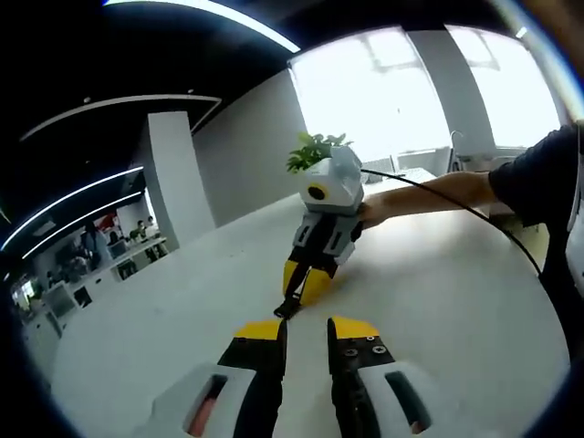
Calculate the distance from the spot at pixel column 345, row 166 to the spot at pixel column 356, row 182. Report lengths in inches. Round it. 1 inch
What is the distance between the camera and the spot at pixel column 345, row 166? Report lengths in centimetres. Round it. 22 centimetres
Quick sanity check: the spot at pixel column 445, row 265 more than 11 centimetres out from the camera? yes
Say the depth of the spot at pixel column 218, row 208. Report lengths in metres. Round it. 3.47 metres
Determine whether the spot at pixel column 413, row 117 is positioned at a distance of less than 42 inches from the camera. no
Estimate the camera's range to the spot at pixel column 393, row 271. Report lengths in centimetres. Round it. 24 centimetres
